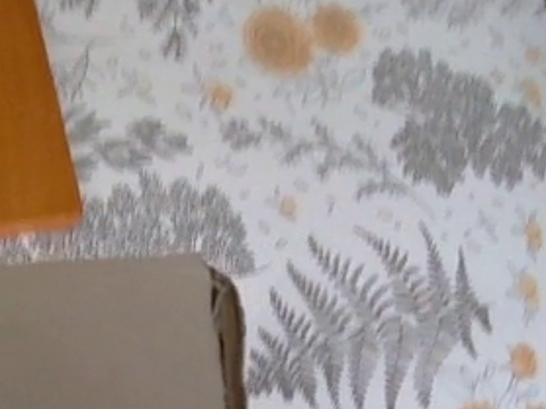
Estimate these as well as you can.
In the comparison between the point at column 390, row 237 and the point at column 482, row 6, the closer to the camera is the point at column 390, row 237.
The camera sees the point at column 85, row 159 at a depth of 35.0 cm.
In the real scene, the point at column 85, row 159 and the point at column 453, row 53 are separated by 24.8 cm, point to point.
For the point at column 63, row 75 versus the point at column 453, row 53, closer to the camera is the point at column 63, row 75.
